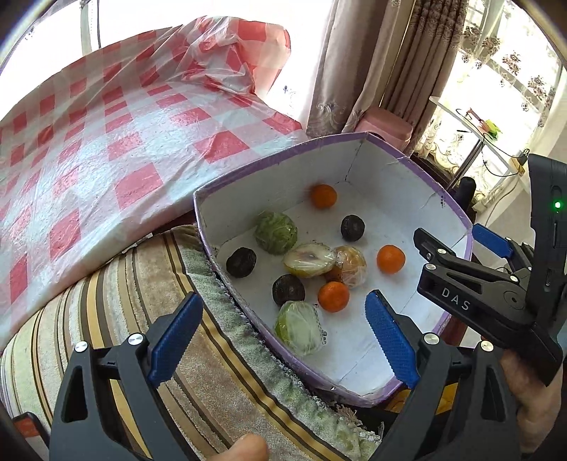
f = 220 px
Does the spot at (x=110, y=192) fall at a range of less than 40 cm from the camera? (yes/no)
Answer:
Yes.
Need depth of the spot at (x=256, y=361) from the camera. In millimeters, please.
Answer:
Maybe 135 mm.
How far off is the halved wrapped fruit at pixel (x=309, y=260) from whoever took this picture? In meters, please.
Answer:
It's about 0.267 m away.
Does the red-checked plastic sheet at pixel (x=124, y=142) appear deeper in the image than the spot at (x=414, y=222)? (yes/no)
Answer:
No.
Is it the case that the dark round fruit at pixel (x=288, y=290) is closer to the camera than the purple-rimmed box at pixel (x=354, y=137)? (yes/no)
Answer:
Yes.
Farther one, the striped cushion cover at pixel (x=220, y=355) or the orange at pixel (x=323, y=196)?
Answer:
The orange, it's more distant.
